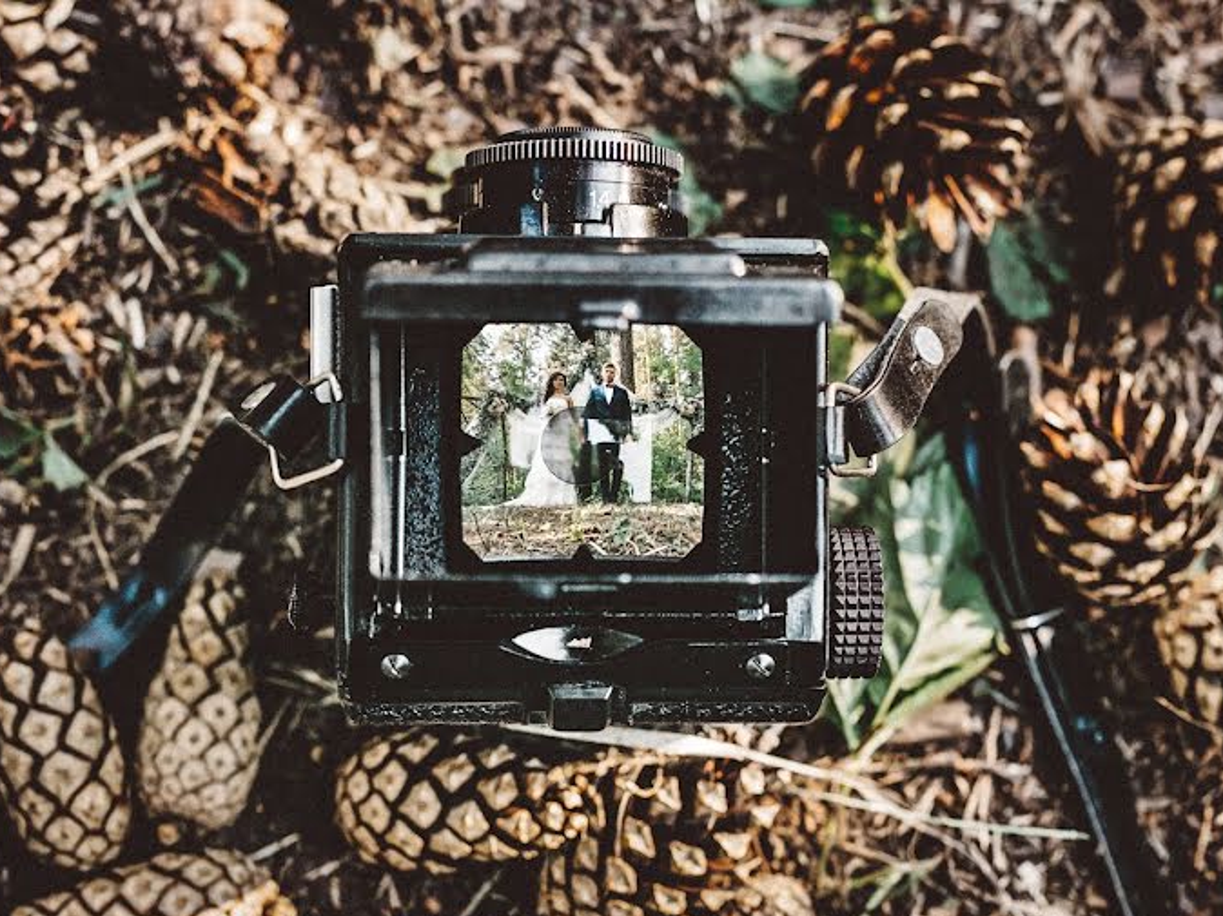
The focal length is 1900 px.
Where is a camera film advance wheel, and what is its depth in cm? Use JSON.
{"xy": [853, 603], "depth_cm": 41.3}
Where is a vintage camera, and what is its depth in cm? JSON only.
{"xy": [596, 454], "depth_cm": 39.3}
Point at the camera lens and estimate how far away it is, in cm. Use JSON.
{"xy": [570, 185], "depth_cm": 39.9}
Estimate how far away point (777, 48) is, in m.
0.512
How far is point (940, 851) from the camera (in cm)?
51.0
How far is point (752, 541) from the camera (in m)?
0.395
